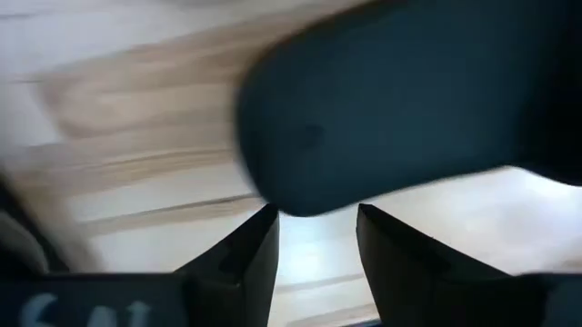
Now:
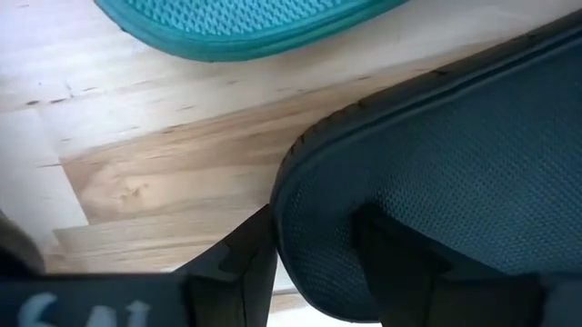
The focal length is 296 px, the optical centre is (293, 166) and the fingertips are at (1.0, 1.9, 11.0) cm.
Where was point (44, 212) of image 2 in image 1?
[21, 129]
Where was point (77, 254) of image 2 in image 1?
[56, 169]
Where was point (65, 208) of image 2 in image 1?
[42, 125]
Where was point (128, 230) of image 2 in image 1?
[104, 145]
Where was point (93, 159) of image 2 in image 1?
[65, 76]
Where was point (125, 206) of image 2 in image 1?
[98, 123]
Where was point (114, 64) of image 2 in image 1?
out of view
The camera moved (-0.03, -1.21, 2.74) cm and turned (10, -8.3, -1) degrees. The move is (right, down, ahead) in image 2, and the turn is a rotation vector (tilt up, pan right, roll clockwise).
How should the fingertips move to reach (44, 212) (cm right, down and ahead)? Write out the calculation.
Same point in image 1: (21, 129)
Lens distortion: small
Without the rotation = (21, 129) rotated by (-10, 8.3, 1) degrees = (93, 178)
Shift in x = 93 - 44 = 49 px
Pixels from centre = 93 - 293 = -200 px
Depth = (focal length × move right - pixels from centre × move ahead) / shift = (296 × (-0.03) - (-200) × 2.74) / 49 = (-8.88 - (-548)) / 49 = 539.12 / 49 = 11.0 cm
Right of the camera = (x - centre x) × depth / focal length = (44 - 293) × 11.0 / 296 = -9.3 cm
Down from the camera = (y - centre y) × depth / focal length = (212 - 166) × 11.0 / 296 = 1.7 cm
From the fingertips = (right, down, depth) - fingertips = (-9.3, 1.7, 11.0) - (1.0, 1.9, 11.0) = (-10.3, -0.2, 0.0) cm
Would closing now pinch that exact spot? no
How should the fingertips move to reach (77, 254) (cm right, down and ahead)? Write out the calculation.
Same point in image 1: (56, 169)
Lens distortion: small
Without the rotation = (56, 169) rotated by (-10, 8.3, 1) degrees = (116, 215)
Shift in x = 116 - 77 = 39 px
Pixels from centre = 116 - 293 = -177 px
Depth = (focal length × move right - pixels from centre × move ahead) / shift = (296 × (-0.03) - (-177) × 2.74) / 39 = (-8.88 - (-484.98)) / 39 = 476.1 / 39 = 12.2 cm
Right of the camera = (x - centre x) × depth / focal length = (77 - 293) × 12.2 / 296 = -8.9 cm
Down from the camera = (y - centre y) × depth / focal length = (254 - 166) × 12.2 / 296 = 3.6 cm
From the fingertips = (right, down, depth) - fingertips = (-8.9, 3.6, 12.2) - (1.0, 1.9, 11.0) = (-9.9, 1.7, 1.2) cm
Would closing now pinch that exact spot? no
